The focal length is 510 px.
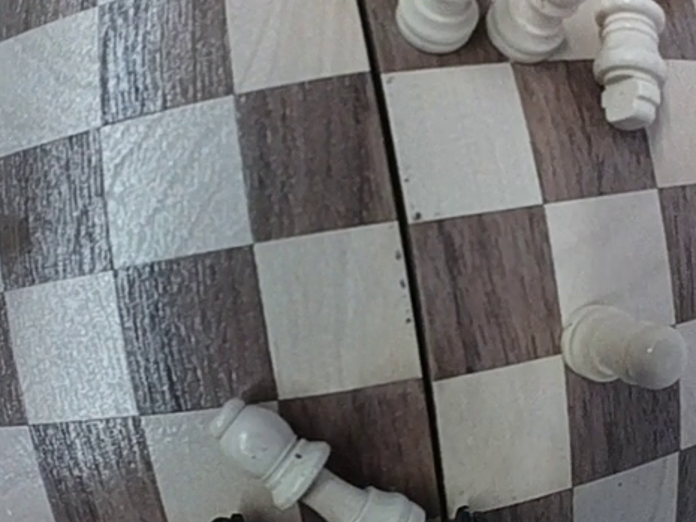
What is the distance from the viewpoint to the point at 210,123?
9.7 centimetres

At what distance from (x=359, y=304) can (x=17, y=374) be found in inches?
3.06

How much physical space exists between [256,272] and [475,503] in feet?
0.21

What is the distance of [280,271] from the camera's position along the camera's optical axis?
3.79 inches

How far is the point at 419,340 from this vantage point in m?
0.10

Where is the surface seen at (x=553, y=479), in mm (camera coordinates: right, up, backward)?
(44, -46, -96)

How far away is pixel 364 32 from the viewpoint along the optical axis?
100 mm

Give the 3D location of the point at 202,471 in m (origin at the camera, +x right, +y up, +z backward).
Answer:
(-0.030, -0.043, -0.095)

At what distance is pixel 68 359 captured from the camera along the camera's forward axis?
0.314 feet

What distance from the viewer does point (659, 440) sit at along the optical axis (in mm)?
97

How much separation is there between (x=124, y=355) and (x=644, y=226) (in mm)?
113

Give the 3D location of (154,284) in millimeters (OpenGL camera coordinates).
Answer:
(-38, -5, -96)

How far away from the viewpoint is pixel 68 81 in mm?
97

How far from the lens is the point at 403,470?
0.313 ft

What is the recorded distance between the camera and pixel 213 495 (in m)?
0.10

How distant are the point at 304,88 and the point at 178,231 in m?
0.04

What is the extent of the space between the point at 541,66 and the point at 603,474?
9.0 centimetres

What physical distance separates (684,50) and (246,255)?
0.12 meters
